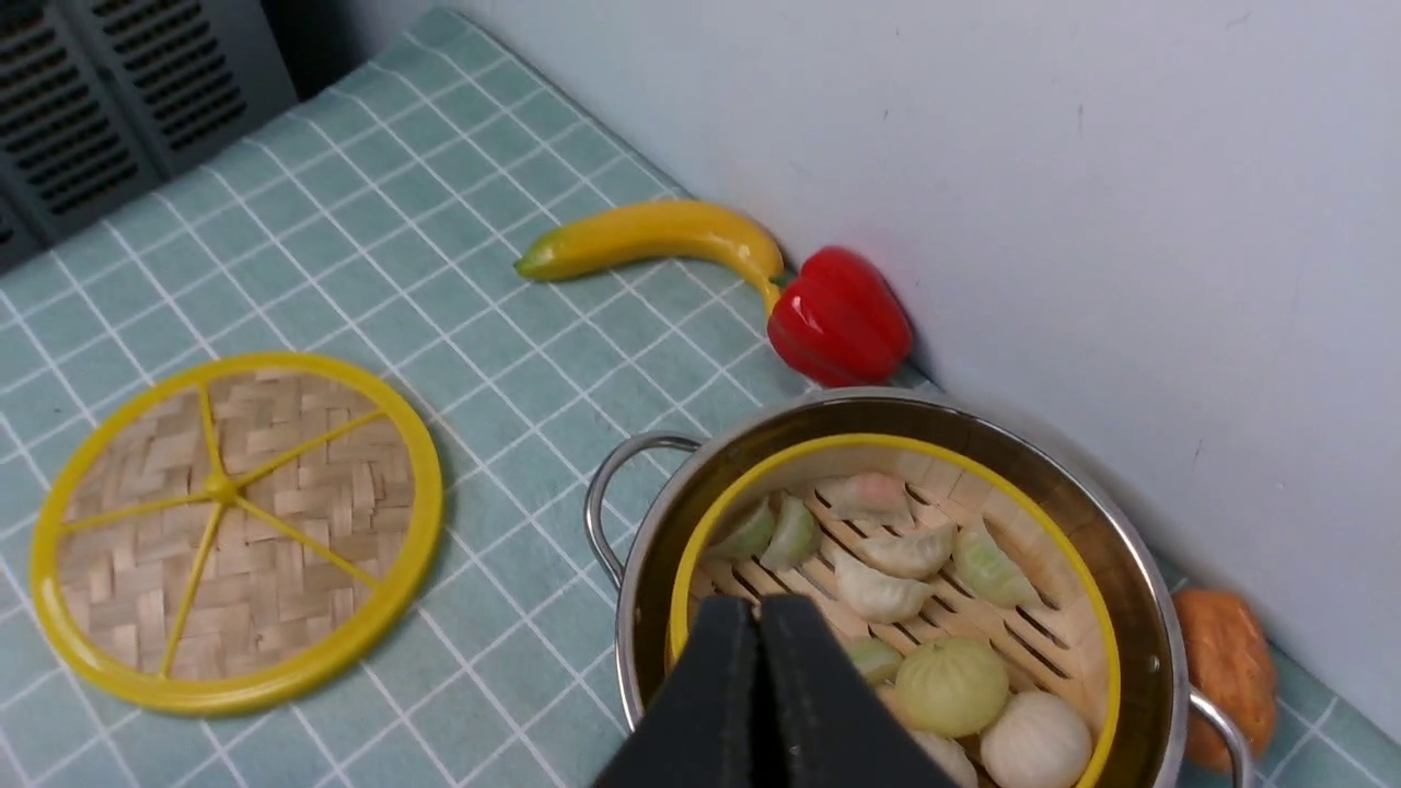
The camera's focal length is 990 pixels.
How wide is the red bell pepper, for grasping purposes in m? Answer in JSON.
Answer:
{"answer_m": 0.083}
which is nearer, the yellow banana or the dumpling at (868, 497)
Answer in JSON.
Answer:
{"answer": "dumpling"}
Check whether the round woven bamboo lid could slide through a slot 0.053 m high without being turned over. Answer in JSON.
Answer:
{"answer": true}
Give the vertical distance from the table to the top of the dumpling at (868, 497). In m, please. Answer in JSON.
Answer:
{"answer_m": 0.052}
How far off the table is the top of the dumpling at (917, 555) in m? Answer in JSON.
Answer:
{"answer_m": 0.058}
